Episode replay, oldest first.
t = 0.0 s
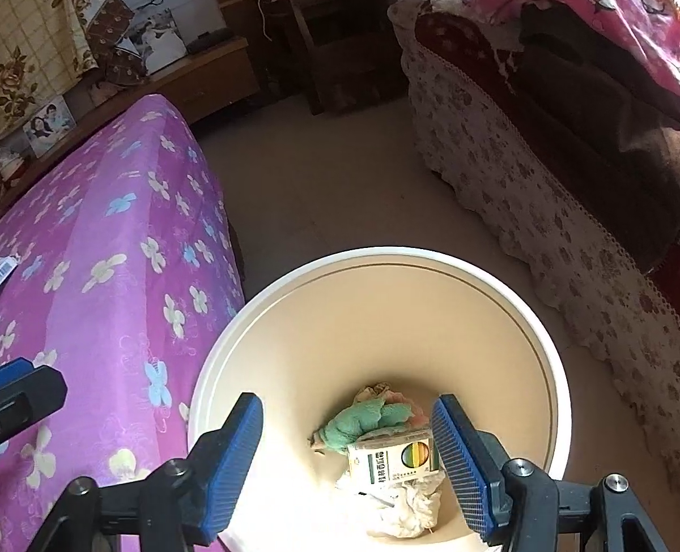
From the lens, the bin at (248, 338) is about 27.6 cm away.
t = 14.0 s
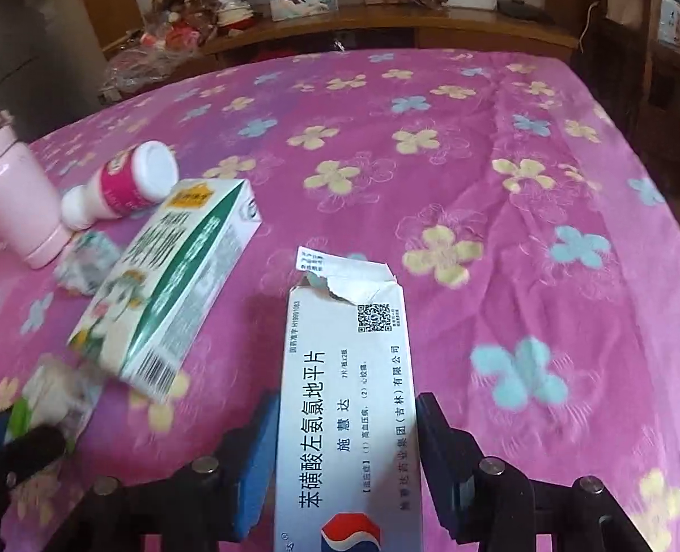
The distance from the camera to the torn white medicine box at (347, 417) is 10.2 cm.
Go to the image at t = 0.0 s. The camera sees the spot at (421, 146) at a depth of 85.8 cm.
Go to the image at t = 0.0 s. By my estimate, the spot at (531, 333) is 21.1 cm from the camera.
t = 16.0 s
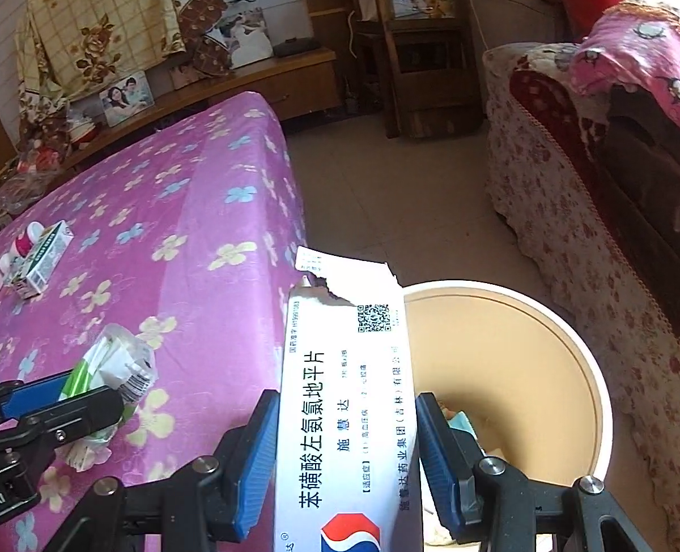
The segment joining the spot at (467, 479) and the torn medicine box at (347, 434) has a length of 4.2 cm.
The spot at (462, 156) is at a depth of 120.0 cm.
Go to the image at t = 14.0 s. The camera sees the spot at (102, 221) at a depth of 25.3 cm.
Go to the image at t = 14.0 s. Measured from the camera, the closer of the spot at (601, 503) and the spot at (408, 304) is the spot at (601, 503).
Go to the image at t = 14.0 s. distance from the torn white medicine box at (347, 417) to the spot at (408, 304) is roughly 6.9 cm
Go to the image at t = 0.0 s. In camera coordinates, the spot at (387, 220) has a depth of 83.2 cm.
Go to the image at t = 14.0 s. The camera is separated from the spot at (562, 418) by 11.1 cm.
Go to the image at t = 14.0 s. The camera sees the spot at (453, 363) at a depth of 13.5 cm.
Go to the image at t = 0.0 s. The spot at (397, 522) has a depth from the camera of 31.3 cm.
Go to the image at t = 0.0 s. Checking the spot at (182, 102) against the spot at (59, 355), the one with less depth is the spot at (59, 355).
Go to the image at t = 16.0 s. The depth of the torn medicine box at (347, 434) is 9.9 cm.
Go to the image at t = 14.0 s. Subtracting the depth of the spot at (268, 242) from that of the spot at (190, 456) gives -7.3 cm.
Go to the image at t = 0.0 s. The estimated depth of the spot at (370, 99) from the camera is 125.6 cm.
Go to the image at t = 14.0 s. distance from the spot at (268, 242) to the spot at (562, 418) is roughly 17.4 cm
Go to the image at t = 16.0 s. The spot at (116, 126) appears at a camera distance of 126.4 cm.
